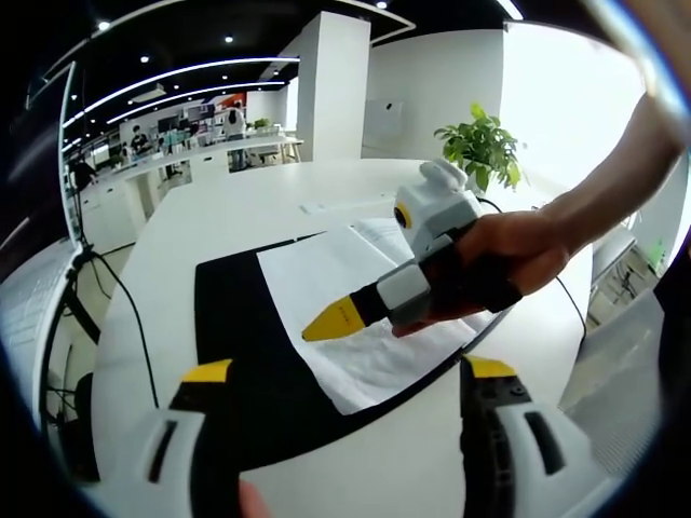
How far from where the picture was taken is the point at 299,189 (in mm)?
655

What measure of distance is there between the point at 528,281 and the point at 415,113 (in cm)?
325.2

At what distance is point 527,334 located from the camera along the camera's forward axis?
236 mm

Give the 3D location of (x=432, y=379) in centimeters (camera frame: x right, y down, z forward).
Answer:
(8.5, 12.3, 19.6)

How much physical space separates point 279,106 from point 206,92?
2.44 m

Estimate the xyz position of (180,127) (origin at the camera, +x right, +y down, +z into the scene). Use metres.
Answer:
(-3.770, -2.937, 3.426)

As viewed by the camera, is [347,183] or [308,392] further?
[347,183]

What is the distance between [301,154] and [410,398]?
10.455 feet

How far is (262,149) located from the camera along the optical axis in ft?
11.79

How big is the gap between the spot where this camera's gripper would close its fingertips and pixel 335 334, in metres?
0.07

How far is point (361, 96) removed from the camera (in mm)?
2459

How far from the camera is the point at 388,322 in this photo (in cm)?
25.3

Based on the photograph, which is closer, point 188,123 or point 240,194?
point 240,194

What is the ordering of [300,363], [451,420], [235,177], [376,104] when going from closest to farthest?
[451,420] < [300,363] < [235,177] < [376,104]

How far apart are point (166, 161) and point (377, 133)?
117.93 inches

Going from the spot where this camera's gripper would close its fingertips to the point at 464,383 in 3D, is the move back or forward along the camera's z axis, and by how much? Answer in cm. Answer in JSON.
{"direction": "back", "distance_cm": 3.4}

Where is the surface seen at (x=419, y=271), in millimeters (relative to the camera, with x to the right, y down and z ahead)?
(52, 10, 163)

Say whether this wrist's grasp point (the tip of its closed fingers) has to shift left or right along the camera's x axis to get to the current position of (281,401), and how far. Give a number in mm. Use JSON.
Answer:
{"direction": "left", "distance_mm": 65}

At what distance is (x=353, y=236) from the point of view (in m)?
0.41

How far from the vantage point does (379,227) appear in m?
0.44

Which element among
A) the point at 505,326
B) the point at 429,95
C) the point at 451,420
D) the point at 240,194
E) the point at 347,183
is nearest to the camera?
the point at 451,420

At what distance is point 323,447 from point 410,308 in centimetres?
13.9

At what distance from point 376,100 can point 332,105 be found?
1.03m

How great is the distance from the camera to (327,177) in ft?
2.57

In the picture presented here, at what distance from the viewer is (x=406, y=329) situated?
0.20 meters

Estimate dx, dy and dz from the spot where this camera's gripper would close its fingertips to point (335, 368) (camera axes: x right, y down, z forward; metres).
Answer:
(-0.017, 0.049, 0.089)

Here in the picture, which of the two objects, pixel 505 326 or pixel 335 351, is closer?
pixel 335 351
